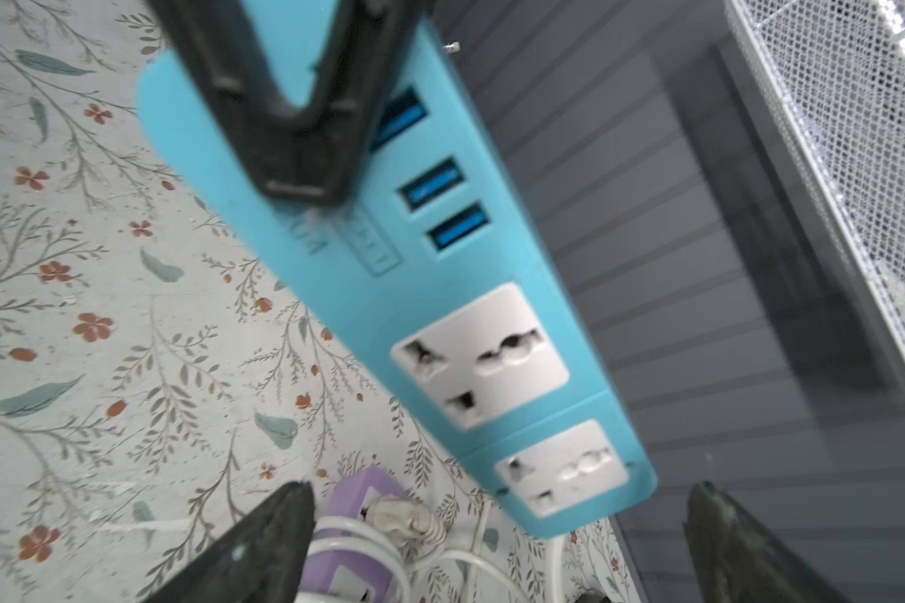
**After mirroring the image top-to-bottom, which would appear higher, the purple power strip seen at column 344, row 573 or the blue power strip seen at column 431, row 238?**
the purple power strip

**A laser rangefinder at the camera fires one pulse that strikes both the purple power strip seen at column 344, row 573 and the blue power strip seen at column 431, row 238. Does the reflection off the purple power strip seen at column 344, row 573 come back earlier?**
no

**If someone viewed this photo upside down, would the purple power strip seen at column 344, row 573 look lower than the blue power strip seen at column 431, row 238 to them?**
no

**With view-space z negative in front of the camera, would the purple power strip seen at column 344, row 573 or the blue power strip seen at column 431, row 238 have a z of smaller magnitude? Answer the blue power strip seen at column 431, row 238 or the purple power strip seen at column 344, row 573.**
the blue power strip

